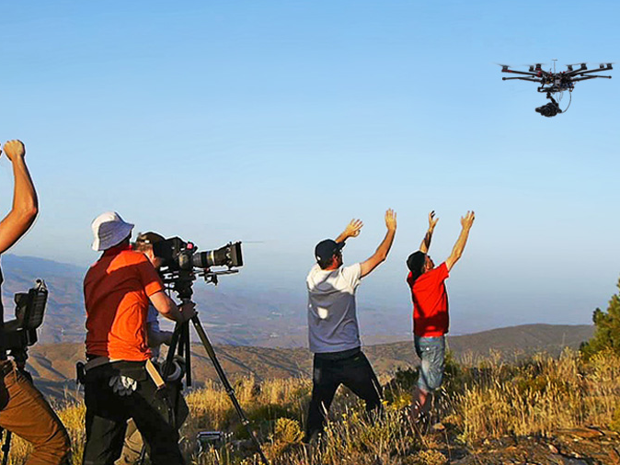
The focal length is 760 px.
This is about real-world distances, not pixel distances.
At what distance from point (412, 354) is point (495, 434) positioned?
34434mm

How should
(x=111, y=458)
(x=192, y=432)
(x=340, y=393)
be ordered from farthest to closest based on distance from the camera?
(x=340, y=393) > (x=192, y=432) > (x=111, y=458)

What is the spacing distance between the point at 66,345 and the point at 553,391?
188ft

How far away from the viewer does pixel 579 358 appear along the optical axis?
1422cm

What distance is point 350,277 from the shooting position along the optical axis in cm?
781

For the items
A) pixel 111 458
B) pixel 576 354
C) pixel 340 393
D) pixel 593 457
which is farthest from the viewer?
pixel 576 354

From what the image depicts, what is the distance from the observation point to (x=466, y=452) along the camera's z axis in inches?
293

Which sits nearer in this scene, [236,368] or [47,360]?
[236,368]

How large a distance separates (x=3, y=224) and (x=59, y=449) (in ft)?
5.03

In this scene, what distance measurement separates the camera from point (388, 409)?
9340mm

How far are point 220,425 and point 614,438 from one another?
484 centimetres

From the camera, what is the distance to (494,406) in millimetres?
8514

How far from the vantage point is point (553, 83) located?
21.4m

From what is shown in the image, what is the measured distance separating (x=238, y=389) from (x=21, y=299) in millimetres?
7779

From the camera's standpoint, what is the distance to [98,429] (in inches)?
237

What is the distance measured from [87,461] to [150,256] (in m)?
1.80

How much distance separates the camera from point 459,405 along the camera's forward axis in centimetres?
934

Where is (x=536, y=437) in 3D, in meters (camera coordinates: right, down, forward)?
(2.37, 2.15, 7.82)

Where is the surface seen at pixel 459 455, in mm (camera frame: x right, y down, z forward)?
(1462, 2181, 7379)

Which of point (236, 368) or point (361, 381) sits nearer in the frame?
point (361, 381)

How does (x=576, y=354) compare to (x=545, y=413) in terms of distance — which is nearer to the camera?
(x=545, y=413)

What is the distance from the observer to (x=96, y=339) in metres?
6.02

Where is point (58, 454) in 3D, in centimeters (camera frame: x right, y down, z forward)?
(-161, 143, 503)
